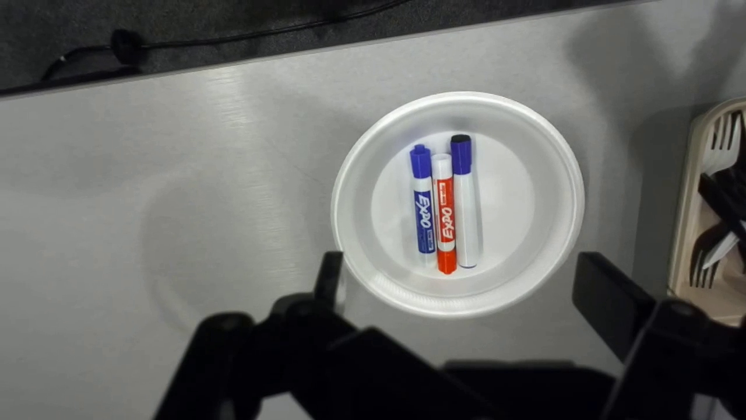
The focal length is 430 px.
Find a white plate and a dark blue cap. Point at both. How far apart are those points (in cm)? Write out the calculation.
White plate: pixel (527, 171), depth ≈ 38.4 cm
Dark blue cap: pixel (459, 140), depth ≈ 36.3 cm
Difference across the image ≈ 6.9 cm
Depth difference = 38.4 − 36.3 = 2.1 cm
Straight-line distance = √(difference across the image² + depth difference²) = √(6.9² + 2.1²) = 7.2 cm
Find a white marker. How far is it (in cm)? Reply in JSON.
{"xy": [464, 193], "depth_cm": 38.2}
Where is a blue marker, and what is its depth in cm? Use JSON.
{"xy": [421, 152], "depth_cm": 37.1}
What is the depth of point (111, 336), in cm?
48.8
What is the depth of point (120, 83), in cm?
36.5
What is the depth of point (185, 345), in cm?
49.3
